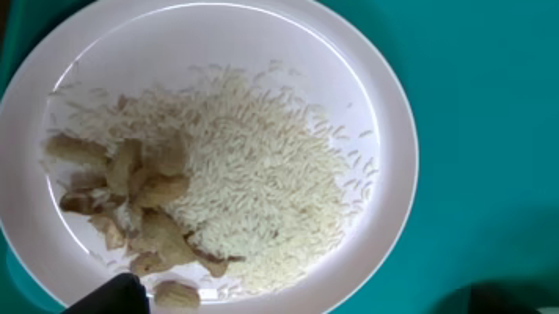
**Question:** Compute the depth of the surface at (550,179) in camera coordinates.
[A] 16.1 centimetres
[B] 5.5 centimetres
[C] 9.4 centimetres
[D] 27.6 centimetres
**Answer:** [D] 27.6 centimetres

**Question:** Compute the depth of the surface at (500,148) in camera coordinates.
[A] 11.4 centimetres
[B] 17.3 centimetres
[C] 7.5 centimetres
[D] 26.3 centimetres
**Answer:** [D] 26.3 centimetres

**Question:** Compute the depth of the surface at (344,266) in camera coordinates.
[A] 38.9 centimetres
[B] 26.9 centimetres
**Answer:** [B] 26.9 centimetres

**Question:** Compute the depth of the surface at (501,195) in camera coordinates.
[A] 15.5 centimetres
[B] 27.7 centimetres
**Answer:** [B] 27.7 centimetres

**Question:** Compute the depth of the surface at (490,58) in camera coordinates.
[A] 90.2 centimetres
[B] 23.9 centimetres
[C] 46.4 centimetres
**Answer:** [B] 23.9 centimetres

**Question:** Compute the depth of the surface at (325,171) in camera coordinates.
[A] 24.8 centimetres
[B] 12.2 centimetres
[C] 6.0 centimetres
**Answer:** [A] 24.8 centimetres

